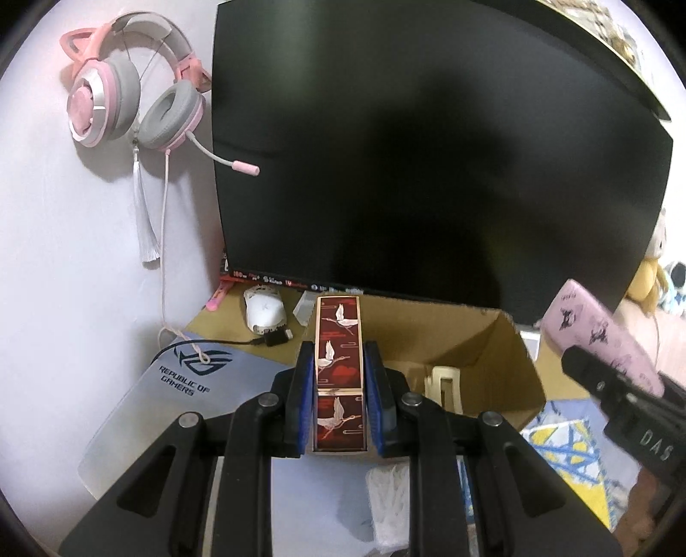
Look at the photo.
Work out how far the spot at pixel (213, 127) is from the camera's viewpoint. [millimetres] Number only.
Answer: 230
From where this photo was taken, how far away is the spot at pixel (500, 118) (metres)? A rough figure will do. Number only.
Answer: 0.17
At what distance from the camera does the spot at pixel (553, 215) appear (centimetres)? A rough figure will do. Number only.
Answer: 21
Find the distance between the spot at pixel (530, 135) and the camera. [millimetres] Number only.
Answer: 174
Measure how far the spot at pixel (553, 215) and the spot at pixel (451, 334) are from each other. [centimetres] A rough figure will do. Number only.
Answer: 19
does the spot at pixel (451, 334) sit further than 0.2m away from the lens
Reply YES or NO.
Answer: YES.
